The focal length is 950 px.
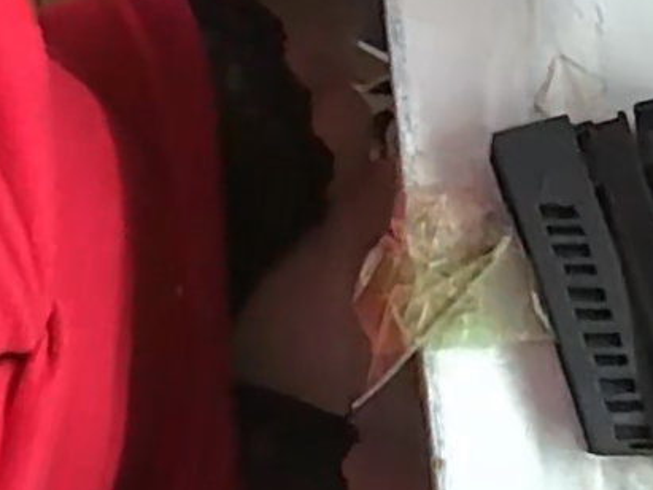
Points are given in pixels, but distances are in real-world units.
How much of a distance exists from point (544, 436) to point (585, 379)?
0.022 meters

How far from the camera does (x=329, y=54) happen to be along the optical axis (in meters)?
1.116

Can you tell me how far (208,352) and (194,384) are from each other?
0.059 feet

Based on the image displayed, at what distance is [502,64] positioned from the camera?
29.7cm

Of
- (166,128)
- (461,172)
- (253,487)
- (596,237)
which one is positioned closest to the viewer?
(596,237)

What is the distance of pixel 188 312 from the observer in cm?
51.4

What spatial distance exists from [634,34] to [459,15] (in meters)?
0.057

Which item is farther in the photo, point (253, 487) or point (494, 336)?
point (253, 487)

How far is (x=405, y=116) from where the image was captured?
0.970 ft

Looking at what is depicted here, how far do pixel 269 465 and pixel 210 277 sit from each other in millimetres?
104

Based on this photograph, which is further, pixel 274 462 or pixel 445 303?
pixel 274 462

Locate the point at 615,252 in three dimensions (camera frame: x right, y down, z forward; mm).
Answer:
(81, 2, 260)

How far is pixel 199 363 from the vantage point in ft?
1.658

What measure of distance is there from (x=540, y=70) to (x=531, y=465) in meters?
0.121

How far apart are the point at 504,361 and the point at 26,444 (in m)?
0.136

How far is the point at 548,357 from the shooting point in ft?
0.888

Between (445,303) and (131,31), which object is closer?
(445,303)

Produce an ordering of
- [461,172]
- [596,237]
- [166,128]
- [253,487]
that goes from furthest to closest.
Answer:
1. [166,128]
2. [253,487]
3. [461,172]
4. [596,237]

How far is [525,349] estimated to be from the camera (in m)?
0.272

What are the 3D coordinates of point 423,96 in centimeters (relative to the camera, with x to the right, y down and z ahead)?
(3.1, -4.7, 29.7)

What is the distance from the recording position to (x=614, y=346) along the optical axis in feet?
0.841

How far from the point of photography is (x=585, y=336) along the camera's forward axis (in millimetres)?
258

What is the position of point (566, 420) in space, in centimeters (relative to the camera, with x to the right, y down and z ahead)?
(6.8, 4.9, 26.6)
